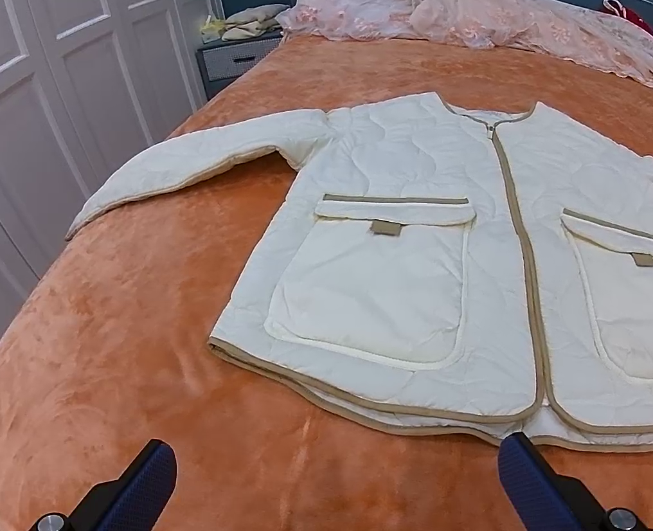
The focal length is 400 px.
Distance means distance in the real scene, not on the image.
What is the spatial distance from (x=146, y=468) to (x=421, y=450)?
205 millimetres

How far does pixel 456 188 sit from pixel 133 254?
37.7cm

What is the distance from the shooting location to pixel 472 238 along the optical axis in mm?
362

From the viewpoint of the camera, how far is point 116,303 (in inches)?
14.35

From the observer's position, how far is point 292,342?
0.979 ft

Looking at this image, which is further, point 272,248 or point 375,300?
point 272,248

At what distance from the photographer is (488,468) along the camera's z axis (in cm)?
22.3

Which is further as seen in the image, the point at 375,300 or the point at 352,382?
the point at 375,300

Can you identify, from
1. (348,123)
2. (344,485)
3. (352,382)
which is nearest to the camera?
(344,485)

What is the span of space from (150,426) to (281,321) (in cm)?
13.5

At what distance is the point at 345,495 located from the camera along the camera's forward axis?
222mm

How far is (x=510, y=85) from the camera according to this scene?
777 mm

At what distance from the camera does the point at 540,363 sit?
25.8 cm

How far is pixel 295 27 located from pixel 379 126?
1.05 metres

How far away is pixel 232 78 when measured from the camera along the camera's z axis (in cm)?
170.9

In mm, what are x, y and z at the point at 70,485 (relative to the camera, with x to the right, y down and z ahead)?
(-203, 162, 224)

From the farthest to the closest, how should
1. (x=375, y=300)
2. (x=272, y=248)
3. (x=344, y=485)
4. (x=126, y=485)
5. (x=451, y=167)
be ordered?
(x=451, y=167), (x=272, y=248), (x=375, y=300), (x=344, y=485), (x=126, y=485)

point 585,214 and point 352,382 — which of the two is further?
point 585,214

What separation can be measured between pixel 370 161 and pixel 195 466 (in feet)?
1.29

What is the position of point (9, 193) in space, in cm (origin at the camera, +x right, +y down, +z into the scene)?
(-85.6, -23.6, 81.0)

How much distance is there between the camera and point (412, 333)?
11.29 inches

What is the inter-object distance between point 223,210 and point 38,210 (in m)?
0.86

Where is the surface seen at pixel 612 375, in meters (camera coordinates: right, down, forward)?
(0.221, 0.076, 0.238)
